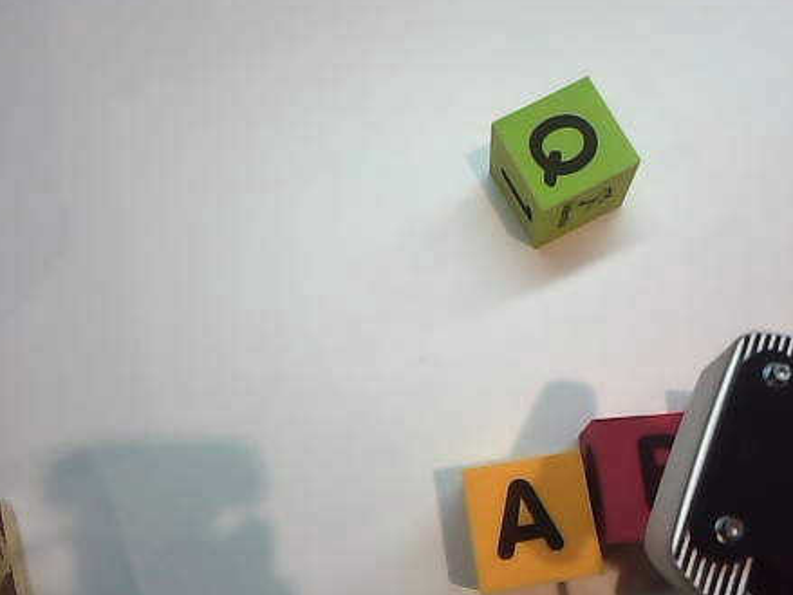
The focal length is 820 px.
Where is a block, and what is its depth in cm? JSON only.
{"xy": [564, 163], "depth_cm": 37.4}
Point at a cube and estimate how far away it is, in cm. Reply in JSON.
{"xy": [625, 449], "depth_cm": 33.8}
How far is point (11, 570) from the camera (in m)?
0.368
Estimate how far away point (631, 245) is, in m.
0.416
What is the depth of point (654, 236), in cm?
41.7
